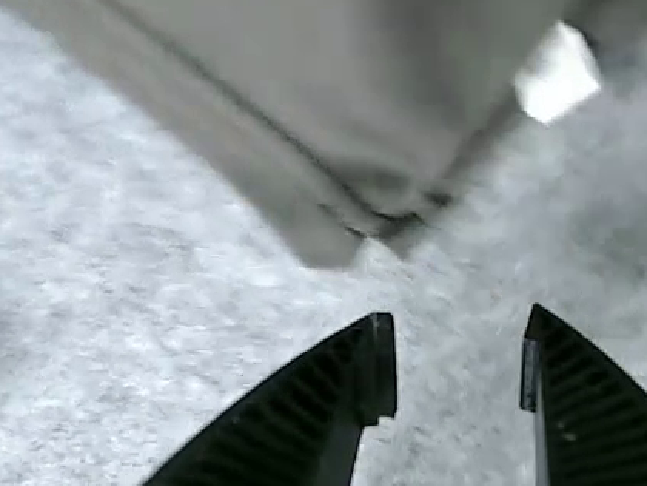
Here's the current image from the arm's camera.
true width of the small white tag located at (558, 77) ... 16 millimetres
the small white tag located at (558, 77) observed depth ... 165 millimetres
